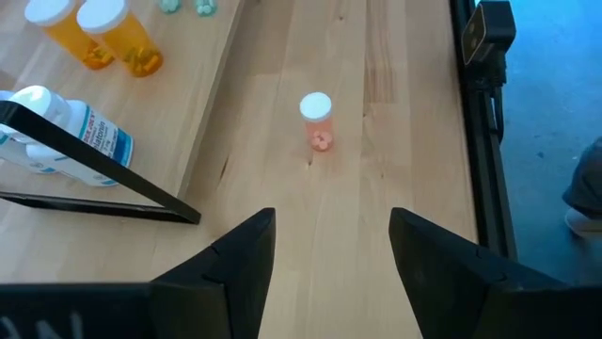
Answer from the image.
### To push the white bottle near (x=71, y=114) off the farther of the photo's left and right edges, which side of it do I poke, left or right?
left

### Does nudging the white bottle near (x=71, y=114) on its right side, as the camera sees it, move it closer or farther, relative to the small pink bottle near (x=316, y=104)?
farther

